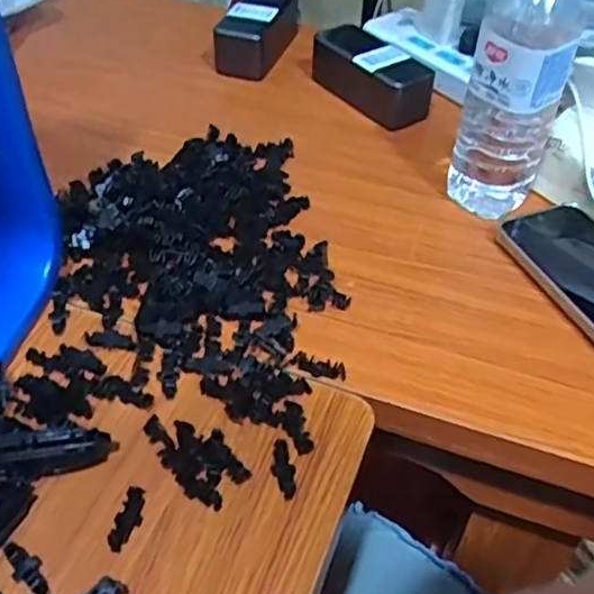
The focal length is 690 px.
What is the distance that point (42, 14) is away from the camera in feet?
2.648

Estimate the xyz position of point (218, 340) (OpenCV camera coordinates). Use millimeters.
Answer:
(-52, 29, 463)

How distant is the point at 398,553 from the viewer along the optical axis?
56.4 cm

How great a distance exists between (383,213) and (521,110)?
5.32 inches

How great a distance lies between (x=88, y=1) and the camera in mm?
845

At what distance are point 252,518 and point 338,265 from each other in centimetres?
21.2

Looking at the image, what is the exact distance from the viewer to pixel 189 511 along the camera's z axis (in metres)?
0.380

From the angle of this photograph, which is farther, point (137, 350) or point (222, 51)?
point (222, 51)

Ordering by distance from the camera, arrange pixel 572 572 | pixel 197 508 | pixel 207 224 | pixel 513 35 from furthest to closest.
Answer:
pixel 572 572 → pixel 207 224 → pixel 513 35 → pixel 197 508

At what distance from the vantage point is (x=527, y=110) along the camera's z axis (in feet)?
1.640

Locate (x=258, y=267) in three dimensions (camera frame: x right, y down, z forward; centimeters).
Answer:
(-2.8, -2.1, 50.5)

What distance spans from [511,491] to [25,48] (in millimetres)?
646

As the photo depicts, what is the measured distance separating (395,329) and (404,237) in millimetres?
95

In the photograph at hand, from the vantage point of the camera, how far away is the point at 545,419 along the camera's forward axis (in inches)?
17.05

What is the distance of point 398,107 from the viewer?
2.113ft

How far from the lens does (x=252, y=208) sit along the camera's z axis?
1.811 ft

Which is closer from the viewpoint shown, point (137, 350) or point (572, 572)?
point (137, 350)

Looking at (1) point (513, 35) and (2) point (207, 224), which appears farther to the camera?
(2) point (207, 224)

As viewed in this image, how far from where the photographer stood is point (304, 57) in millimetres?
733

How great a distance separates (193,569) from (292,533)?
0.054 meters

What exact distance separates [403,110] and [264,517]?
41.6 cm

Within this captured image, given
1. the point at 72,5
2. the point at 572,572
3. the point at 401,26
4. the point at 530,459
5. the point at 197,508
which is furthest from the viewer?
the point at 72,5

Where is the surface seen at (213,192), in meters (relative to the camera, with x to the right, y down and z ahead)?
(-0.066, -0.083, 0.548)
